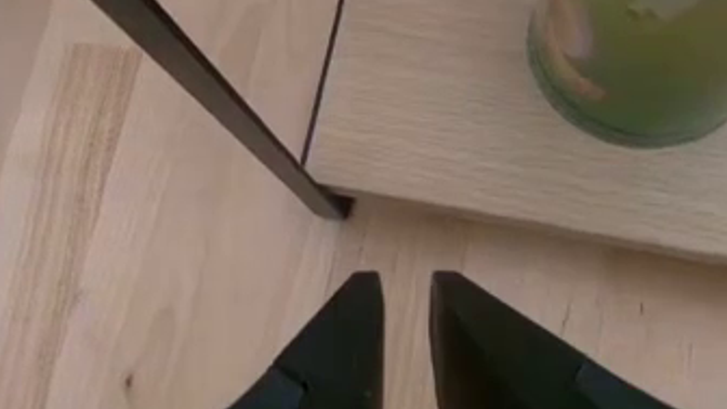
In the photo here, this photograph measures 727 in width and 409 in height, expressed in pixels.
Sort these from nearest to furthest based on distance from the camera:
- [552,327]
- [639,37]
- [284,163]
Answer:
1. [639,37]
2. [284,163]
3. [552,327]

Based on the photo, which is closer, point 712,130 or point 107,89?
point 712,130

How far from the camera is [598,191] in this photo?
205 mm

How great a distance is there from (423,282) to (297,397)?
0.187 metres

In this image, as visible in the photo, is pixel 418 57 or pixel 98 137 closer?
pixel 418 57

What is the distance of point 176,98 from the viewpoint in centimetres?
28.0

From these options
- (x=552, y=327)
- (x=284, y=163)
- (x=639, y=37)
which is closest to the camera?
(x=639, y=37)

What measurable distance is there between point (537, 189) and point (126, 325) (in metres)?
0.159

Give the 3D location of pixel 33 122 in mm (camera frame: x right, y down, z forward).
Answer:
(-138, -34, 287)

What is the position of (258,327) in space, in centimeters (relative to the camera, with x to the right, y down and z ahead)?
(-3.8, 4.5, 25.5)

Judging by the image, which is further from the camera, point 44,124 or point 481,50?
point 44,124

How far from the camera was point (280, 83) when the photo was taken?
0.900 feet

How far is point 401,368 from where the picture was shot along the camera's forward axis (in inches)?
9.63

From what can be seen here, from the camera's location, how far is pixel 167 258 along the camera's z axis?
0.266m

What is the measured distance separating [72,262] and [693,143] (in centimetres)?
22.4

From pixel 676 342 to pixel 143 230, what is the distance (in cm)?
19.6

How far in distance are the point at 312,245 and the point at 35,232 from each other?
11.3 centimetres

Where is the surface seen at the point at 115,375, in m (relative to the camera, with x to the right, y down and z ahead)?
(-0.092, 0.063, 0.258)

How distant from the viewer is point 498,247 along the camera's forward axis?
0.817 ft

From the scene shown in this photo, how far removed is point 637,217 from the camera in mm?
202

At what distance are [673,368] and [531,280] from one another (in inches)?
2.11

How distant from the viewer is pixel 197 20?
286 millimetres

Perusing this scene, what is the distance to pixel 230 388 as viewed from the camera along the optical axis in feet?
0.825
